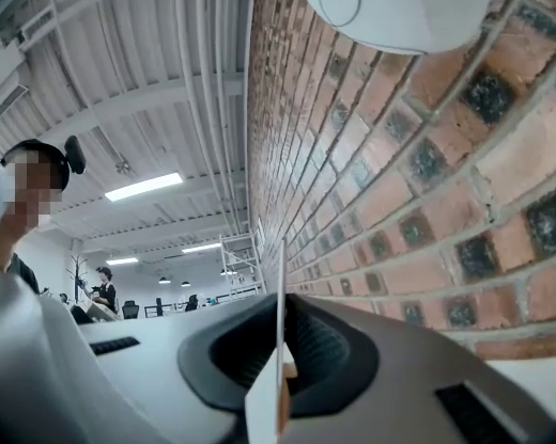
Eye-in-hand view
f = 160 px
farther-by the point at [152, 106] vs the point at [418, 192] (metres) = 1.0
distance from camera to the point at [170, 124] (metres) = 1.7
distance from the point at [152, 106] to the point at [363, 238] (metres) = 2.1
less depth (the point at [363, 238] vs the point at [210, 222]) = point at [363, 238]
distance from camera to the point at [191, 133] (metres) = 1.9
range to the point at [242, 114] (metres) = 1.8
